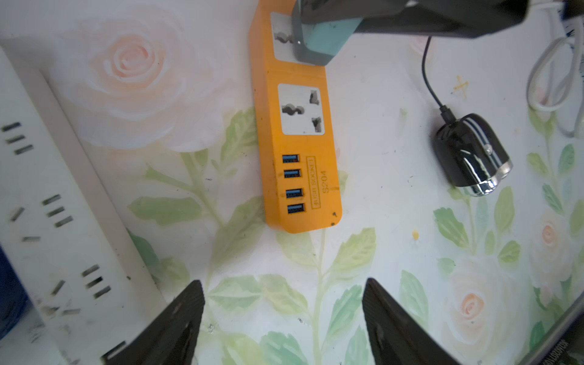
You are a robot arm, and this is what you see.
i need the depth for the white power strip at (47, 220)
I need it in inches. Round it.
4

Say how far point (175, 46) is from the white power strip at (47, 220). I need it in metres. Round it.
0.13

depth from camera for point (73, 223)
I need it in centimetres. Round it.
11

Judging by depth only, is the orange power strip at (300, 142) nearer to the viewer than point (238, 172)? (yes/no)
yes

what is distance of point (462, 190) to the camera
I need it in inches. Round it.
8

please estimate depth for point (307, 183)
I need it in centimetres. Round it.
14

